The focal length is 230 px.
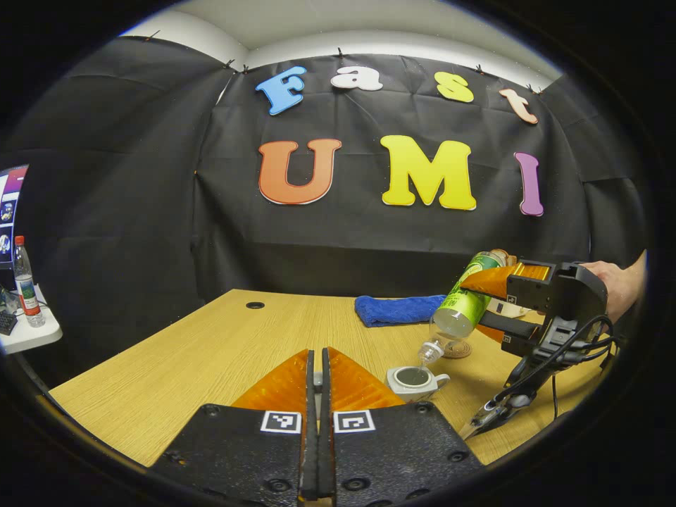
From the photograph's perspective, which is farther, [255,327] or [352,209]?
[352,209]

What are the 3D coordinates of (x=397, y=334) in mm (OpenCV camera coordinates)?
(135, 200, 457)

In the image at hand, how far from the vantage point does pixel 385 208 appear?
709mm

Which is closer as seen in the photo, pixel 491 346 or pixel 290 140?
pixel 491 346

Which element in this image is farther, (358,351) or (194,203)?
(194,203)

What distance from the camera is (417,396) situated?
0.612 ft

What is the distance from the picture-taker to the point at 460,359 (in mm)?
327

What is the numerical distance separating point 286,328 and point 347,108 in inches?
35.05

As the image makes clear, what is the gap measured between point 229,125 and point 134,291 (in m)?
0.82

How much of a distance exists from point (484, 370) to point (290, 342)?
14.68 inches

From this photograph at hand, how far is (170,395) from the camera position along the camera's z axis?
0.563 ft

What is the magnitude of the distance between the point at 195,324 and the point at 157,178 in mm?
584

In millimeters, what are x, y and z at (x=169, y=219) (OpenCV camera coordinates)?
(-587, -143, 621)

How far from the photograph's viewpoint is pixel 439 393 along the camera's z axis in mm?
237

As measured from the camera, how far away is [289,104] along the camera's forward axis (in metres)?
0.74

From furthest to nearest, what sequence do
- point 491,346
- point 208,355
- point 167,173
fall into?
1. point 167,173
2. point 491,346
3. point 208,355

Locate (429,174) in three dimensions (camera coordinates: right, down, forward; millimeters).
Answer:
(320, -307, 685)

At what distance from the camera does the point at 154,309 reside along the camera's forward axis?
559mm

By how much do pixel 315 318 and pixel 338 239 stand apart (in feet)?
1.00

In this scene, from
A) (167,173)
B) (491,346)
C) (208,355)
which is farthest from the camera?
(167,173)

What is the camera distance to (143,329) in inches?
19.89

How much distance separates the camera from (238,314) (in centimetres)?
50.9

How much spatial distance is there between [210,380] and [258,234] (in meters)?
0.58
